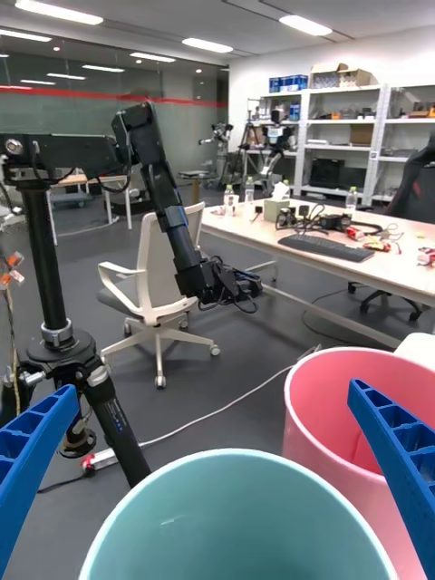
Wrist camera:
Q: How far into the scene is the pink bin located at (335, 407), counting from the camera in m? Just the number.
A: 0.39
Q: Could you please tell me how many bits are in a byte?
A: Eight bits
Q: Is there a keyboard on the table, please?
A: Yes, a black one.
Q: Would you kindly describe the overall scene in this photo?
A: This looks like a robotics lab or workshop with a grey floor, a black robotic arm on a stand, and a cluttered work table. Two open round containers sit in the foreground between blue gripper fingers. An office chair, stocked shelves and a glass wall can be seen further back.
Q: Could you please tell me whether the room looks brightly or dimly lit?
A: Brightly lit
